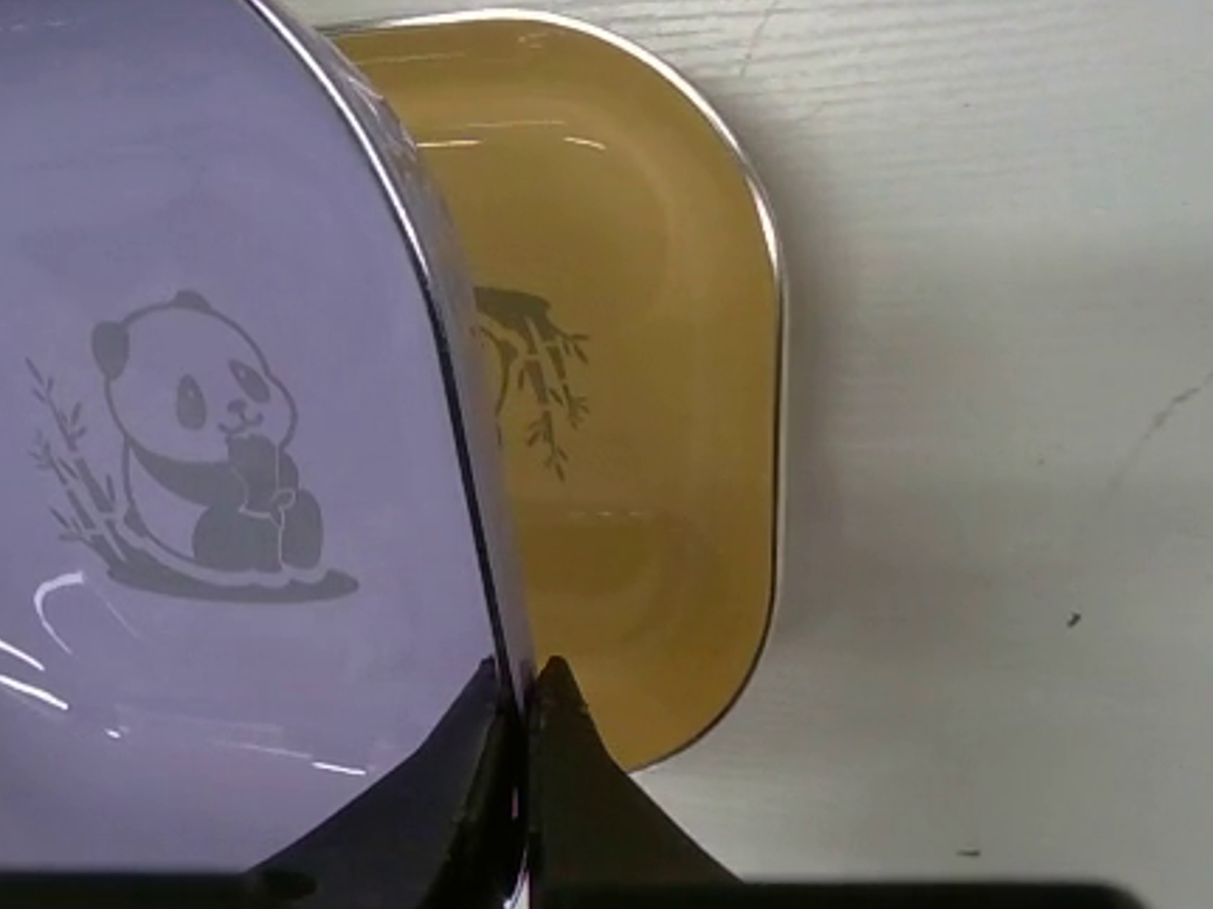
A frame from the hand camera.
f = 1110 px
1. what length is the panda drawing @ (195,398)
A. 2.2 cm B. 4.5 cm C. 9.1 cm
B
2. Which sits in front relative to the camera, the yellow plate @ (609,206) or the panda drawing @ (195,398)?
A. the panda drawing B. the yellow plate
A
3. Quick one: depth of the purple plate @ (88,530)?
A. 37.9 cm B. 161.4 cm C. 18.3 cm D. 78.2 cm
C
